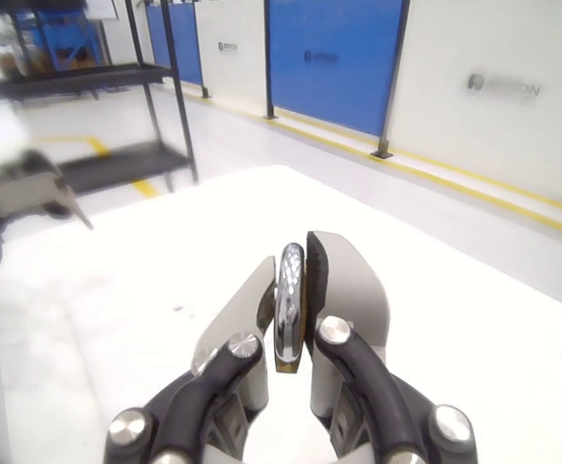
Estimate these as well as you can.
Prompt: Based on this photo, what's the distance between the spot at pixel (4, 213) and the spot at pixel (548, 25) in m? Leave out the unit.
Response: 2.24

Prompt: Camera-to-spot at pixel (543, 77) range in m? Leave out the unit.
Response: 1.60

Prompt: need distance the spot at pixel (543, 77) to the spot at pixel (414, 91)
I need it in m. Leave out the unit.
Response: 0.79

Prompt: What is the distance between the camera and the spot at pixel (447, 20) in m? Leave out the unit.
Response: 1.90

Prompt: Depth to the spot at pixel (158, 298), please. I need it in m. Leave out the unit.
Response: 0.41

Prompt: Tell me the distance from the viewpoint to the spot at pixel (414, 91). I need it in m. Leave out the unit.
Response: 2.23

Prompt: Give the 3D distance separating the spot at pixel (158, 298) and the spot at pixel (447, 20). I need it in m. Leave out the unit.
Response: 2.31

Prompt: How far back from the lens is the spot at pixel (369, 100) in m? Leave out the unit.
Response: 2.55

